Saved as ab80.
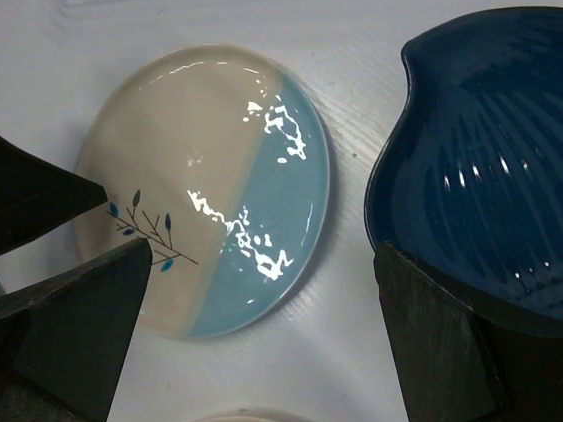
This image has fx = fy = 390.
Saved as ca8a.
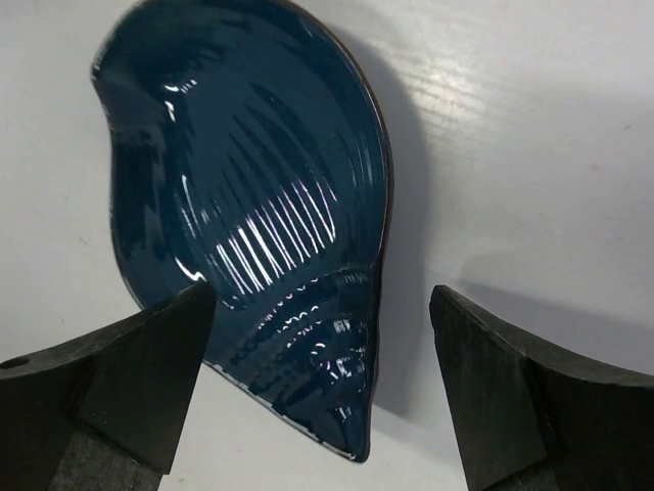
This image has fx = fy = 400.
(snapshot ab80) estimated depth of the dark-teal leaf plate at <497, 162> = 19.8 centimeters
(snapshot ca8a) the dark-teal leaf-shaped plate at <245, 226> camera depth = 18.5 centimeters
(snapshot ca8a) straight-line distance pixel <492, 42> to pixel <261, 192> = 10.8 centimeters
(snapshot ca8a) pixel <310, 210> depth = 16.9 centimeters
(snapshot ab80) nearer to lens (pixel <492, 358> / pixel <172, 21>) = pixel <492, 358>
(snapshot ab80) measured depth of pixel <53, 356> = 8.6 centimeters
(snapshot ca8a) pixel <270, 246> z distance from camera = 18.1 centimeters
